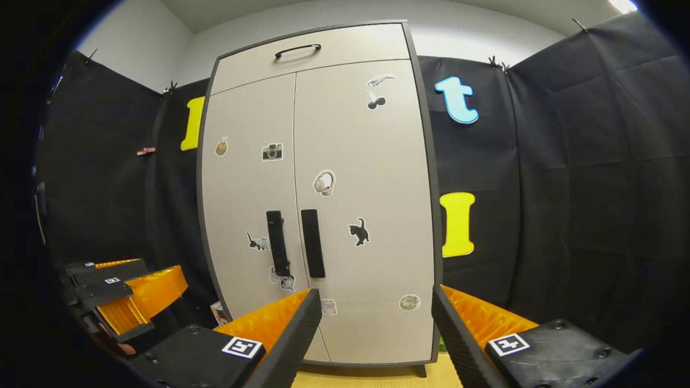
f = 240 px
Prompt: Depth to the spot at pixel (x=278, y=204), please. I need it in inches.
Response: 18.0

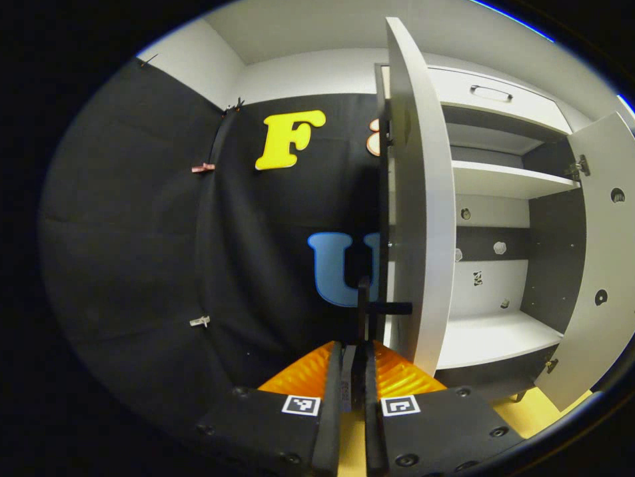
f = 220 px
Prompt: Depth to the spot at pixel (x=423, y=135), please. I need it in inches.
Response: 3.2

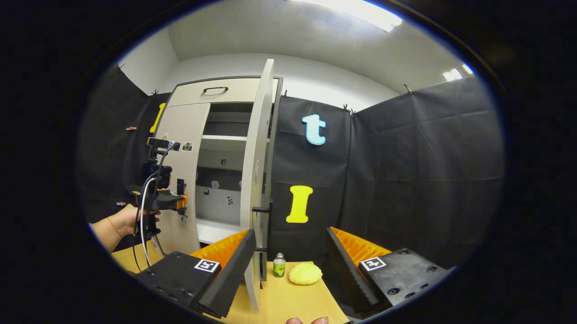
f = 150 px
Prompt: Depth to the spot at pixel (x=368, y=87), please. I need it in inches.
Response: 35.4

